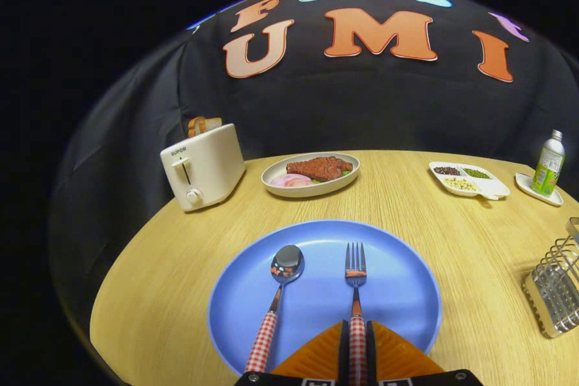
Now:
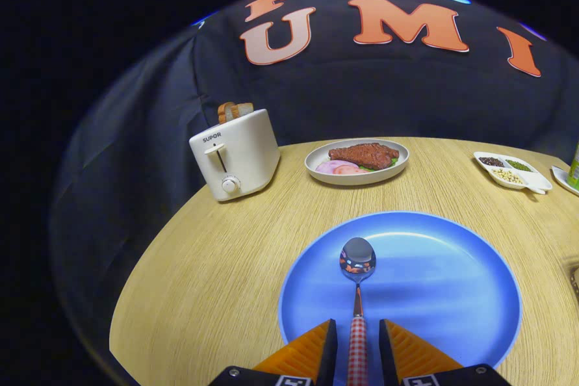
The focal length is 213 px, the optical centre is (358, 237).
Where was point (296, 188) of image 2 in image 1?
[252, 200]
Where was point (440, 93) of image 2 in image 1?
[404, 106]
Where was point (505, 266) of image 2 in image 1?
[427, 271]
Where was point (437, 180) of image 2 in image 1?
[384, 190]
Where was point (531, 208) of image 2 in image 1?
[482, 215]
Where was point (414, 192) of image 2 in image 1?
[358, 203]
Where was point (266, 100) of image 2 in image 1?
[240, 113]
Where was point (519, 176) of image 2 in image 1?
[474, 183]
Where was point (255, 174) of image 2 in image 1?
[216, 186]
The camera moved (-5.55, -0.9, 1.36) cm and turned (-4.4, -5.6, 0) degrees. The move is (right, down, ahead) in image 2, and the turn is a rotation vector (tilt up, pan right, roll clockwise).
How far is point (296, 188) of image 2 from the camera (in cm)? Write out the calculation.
Match in image 1: (252, 200)
Lens distortion: too large to triangulate
Depth by eye: about 36.9 cm
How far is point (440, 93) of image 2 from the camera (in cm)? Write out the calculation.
Match in image 1: (404, 106)
Lens distortion: too large to triangulate
Depth by eye: about 47.2 cm
